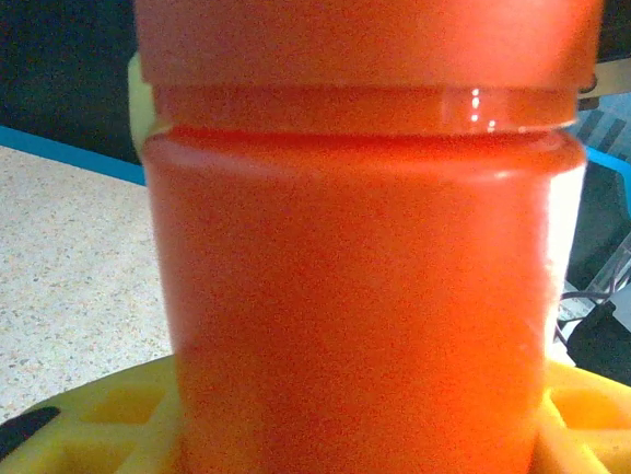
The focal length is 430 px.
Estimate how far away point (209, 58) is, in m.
0.049
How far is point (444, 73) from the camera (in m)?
0.046
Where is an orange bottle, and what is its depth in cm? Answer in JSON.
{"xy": [365, 181], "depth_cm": 4.6}
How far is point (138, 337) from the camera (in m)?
0.369
